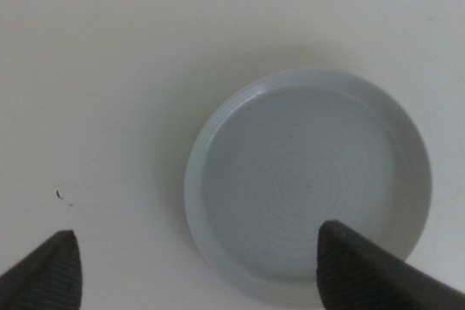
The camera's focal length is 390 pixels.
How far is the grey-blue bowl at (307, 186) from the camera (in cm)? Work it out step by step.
True size ≈ 17.6 cm
Edge pixels: (196, 244), (413, 124)
Size in pixels = √((413 − 196)² + (244 − 124)²) = 248 px
Depth = focal length × true size ÷ size in pixels = 390 × 17.6 ÷ 248 = 27.7 cm
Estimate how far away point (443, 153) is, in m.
0.300
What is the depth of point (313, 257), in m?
0.284
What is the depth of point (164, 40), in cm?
29.9
